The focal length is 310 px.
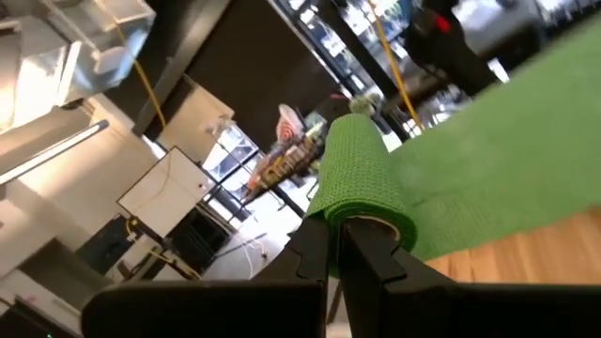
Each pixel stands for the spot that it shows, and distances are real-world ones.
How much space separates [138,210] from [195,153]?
3.892ft

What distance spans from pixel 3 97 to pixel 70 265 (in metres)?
3.121

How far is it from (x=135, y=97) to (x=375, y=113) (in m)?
4.098

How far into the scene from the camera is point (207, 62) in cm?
376.8

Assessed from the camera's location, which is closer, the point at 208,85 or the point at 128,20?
the point at 128,20

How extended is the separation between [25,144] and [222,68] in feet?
9.145

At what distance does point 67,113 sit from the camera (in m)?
4.314

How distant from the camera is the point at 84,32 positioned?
273.8 cm

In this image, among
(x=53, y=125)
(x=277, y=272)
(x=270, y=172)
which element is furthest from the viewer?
(x=53, y=125)

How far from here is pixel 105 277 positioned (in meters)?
2.863

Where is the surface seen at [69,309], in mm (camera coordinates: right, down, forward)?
(-3544, 2077, 4539)

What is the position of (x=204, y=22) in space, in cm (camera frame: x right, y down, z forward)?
(-113.5, -172.2, 345.5)

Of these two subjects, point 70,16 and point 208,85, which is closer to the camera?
point 70,16

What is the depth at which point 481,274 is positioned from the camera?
55.5cm

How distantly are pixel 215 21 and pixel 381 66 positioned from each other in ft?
9.834

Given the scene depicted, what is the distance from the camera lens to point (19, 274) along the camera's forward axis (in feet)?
14.358

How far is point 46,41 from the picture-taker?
257.3cm

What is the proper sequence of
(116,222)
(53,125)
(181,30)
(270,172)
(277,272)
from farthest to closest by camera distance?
1. (53,125)
2. (181,30)
3. (116,222)
4. (270,172)
5. (277,272)

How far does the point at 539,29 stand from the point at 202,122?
4.177m

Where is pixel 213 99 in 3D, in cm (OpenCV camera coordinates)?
(-119.8, -97.9, 405.4)

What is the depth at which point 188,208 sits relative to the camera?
473.2 cm

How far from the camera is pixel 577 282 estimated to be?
1.430ft

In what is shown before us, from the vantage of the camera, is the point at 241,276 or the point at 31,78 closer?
the point at 31,78
